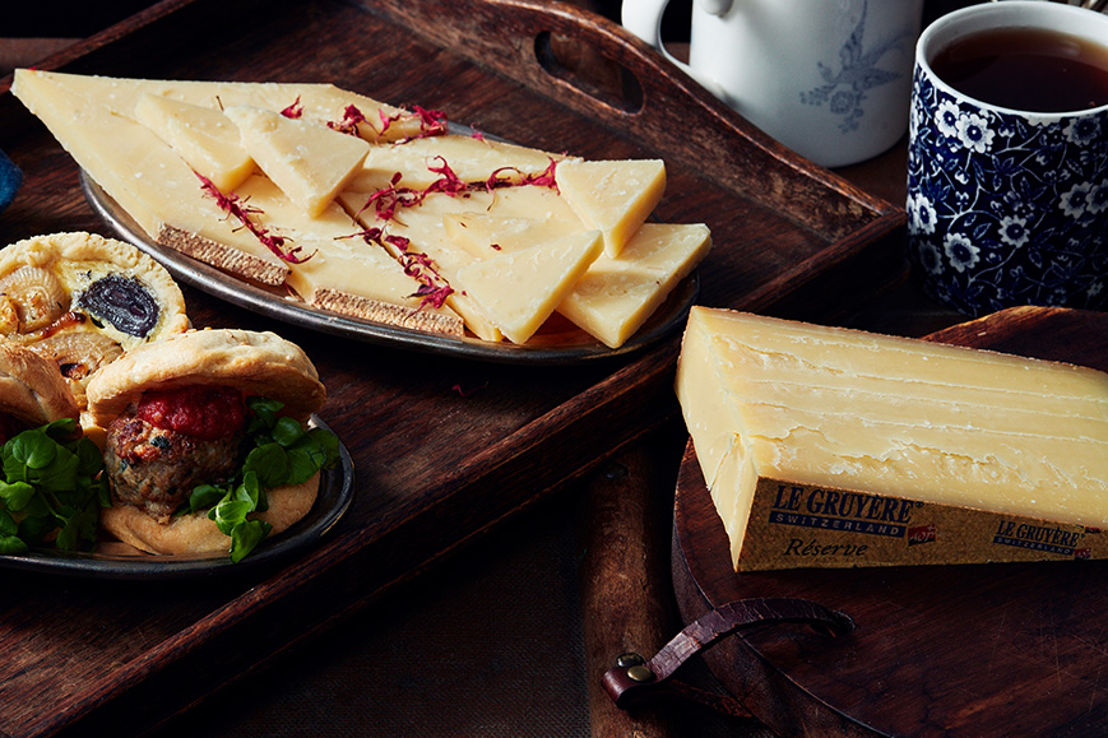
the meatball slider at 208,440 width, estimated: 7.9 centimetres
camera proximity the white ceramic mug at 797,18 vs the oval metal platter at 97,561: the oval metal platter
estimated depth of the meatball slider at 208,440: 74.5 centimetres
